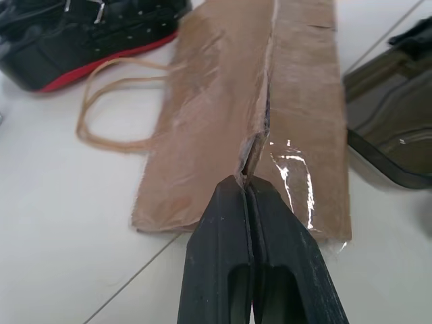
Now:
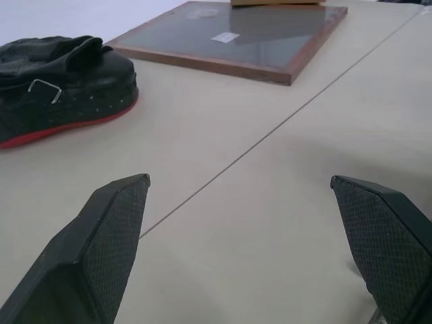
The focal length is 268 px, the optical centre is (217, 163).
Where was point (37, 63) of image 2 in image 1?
out of view
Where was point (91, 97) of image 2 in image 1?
[140, 12]
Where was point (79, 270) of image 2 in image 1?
on the gripper
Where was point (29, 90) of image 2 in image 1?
[67, 9]
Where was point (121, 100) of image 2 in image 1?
[176, 15]
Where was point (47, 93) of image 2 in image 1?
[88, 11]
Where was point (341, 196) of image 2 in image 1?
on the gripper
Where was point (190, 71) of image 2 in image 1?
out of view
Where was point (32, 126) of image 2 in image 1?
[78, 58]
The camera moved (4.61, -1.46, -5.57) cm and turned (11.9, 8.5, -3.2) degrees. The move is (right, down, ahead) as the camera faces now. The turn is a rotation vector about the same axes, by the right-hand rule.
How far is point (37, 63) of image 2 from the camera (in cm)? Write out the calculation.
In image 1: out of view, so can't triangulate
Estimated depth ~ 30.0 cm
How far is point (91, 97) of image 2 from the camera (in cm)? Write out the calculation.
In image 1: (140, 12)
Lens distortion: small
With the camera's turn undone = (140, 12) rotated by (-11.9, -8.5, 3.2) degrees = (111, 68)
Parallax in y = 68 - 97 = -29 px
Pixels from centre = 68 - 163 = -95 px
Depth = (focal length * move down - pixels from centre * move ahead) / parallax = (268 * (-1.46) - (-95) * (-5.57)) / (-29) = (-391.28 - 529.15) / (-29) = -920.43 / (-29) = 31.7 cm
